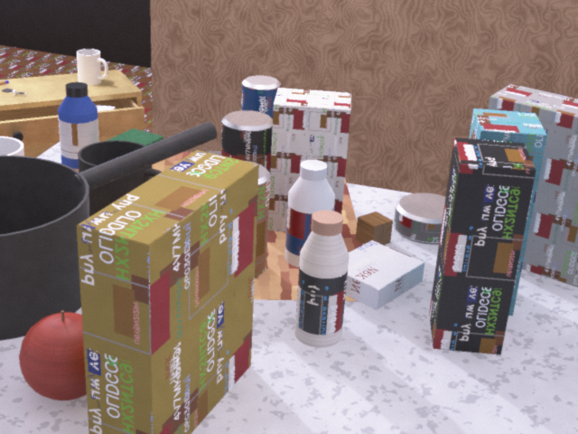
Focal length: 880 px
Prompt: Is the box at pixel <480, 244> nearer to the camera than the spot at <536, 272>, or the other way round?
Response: The box at pixel <480, 244>, I think.

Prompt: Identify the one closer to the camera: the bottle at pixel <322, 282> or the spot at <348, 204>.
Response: Going with the bottle at pixel <322, 282>.

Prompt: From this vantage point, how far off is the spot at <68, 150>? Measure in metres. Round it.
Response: Approximately 1.23 metres.

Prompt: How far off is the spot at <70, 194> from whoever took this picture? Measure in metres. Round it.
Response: Depth: 0.97 metres.

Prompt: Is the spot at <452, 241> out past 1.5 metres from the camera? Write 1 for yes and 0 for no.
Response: 0

